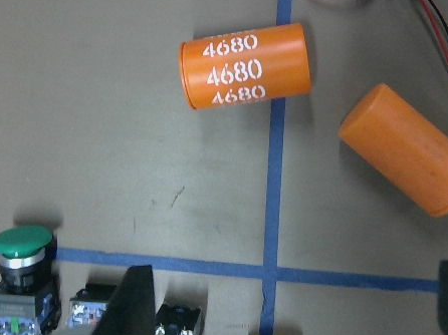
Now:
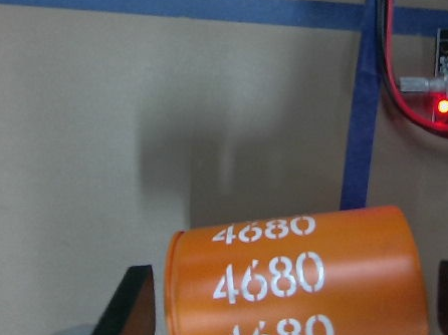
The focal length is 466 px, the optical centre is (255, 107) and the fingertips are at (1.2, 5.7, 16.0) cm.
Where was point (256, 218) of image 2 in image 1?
[224, 34]
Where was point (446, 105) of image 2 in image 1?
out of view
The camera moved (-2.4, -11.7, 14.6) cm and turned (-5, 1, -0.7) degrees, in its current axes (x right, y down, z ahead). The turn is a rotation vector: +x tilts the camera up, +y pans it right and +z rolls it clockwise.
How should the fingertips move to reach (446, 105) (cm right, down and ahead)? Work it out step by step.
Same point in image 1: out of view, so can't triangulate
Depth ≈ 17.0 cm
Right of the camera = (x - centre x) * depth / focal length = (446 - 255) * 17.0 / 466 = 7.0 cm
Down from the camera = (y - centre y) * depth / focal length = (105 - 107) * 17.0 / 466 = -0.1 cm
Offset = (right, down, depth) - fingertips = (7.0, -0.1, 17.0) - (1.2, 5.7, 16.0) = (5.8, -5.8, 1.0) cm
Between the fingers? no
